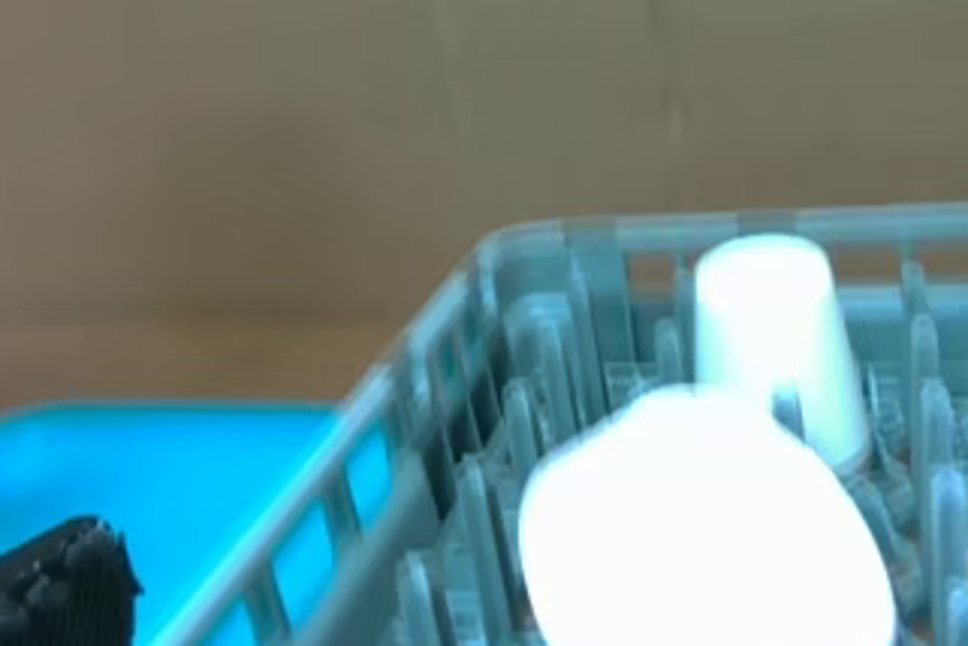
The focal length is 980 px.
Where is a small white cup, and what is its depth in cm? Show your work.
Pixel: (773, 348)
Opposite edges: (697, 377), (849, 341)
Span in the image = sqrt((849 - 697)^2 + (377 - 341)^2) = 156 px
Physical span ≈ 6.6 cm
Distance from the camera = focal length * physical span / span in the image = 980 * 6.6 / 156 = 41.5 cm
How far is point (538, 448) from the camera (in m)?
0.484
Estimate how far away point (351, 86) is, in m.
0.673
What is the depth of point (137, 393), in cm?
66.7
